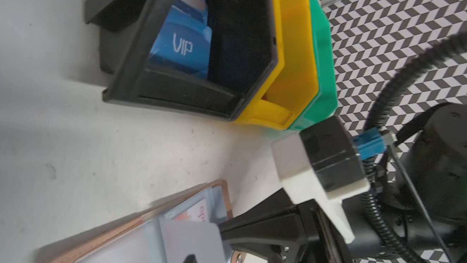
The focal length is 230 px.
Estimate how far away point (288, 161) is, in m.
0.140
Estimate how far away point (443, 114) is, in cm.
16.7
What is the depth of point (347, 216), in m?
0.189
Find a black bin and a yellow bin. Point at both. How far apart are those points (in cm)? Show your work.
Black bin: pixel (127, 7), depth ≈ 13.1 cm
Yellow bin: pixel (288, 90), depth ≈ 31.9 cm
Gap in the image plane ≈ 14.6 cm
Depth gap = 31.9 − 13.1 = 18.8 cm
Straight-line distance = √(gap in the image plane² + depth gap²) = √(14.6² + 18.8²) = 23.8 cm
